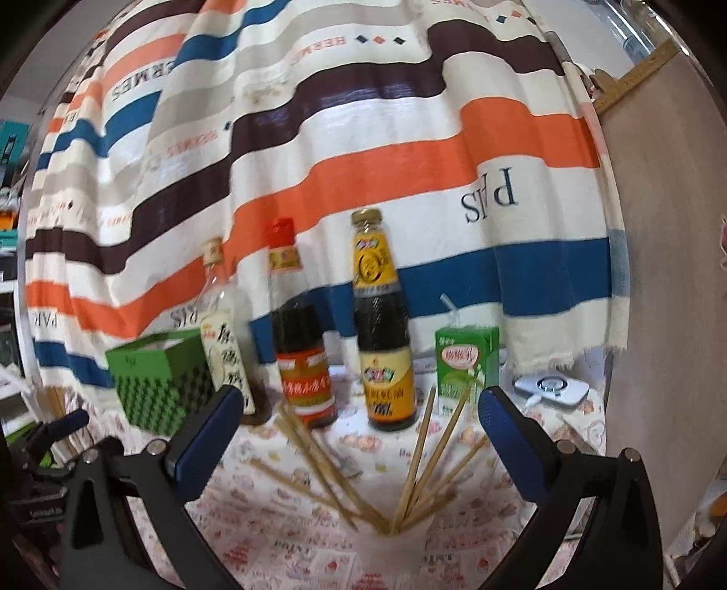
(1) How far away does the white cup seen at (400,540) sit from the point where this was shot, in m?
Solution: About 0.179 metres from the camera.
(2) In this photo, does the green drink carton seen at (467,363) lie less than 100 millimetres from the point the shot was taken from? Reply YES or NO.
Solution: NO
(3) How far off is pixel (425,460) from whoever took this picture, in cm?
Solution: Pixel (425,460) sits about 26.6 centimetres away.
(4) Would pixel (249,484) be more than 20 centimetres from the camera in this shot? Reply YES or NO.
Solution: YES
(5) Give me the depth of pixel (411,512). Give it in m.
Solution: Depth: 0.211 metres.
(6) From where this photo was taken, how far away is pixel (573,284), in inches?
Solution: 8.2 inches or so.
